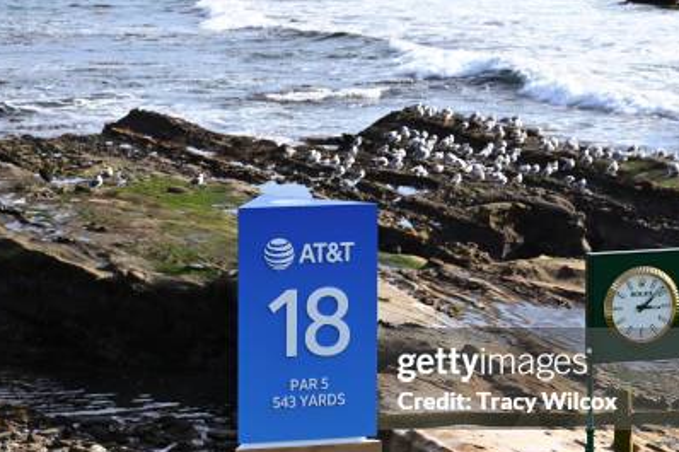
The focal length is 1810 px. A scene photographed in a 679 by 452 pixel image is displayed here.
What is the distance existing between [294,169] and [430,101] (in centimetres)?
1465

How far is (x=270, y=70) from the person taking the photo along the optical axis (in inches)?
2497

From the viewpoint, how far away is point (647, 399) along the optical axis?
2350 centimetres

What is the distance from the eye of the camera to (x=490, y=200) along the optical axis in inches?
1530

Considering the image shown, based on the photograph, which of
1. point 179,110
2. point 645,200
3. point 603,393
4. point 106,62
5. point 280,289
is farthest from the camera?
point 106,62

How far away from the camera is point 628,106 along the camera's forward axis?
2172 inches

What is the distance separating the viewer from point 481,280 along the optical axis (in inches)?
1278

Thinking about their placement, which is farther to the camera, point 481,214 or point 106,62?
point 106,62

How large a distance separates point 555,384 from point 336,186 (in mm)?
17287

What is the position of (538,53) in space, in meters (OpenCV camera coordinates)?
(7.20, -6.24, 66.21)

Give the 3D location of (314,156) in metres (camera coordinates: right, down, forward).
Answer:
(-0.59, -1.66, 43.23)

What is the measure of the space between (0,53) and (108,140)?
84.7 feet

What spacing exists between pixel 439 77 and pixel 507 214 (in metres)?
24.0

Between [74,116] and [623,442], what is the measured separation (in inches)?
1530

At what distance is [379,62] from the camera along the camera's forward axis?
2575 inches

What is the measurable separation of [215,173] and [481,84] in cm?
2033

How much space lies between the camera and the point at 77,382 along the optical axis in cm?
2991

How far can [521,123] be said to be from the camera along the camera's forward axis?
48.9 meters

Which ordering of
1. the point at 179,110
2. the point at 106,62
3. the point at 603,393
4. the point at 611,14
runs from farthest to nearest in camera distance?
1. the point at 611,14
2. the point at 106,62
3. the point at 179,110
4. the point at 603,393

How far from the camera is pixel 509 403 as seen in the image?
18.4 meters

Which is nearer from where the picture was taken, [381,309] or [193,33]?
[381,309]

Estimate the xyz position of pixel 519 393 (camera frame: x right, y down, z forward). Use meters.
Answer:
(2.01, 1.87, 20.30)

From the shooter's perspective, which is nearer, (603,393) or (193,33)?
(603,393)
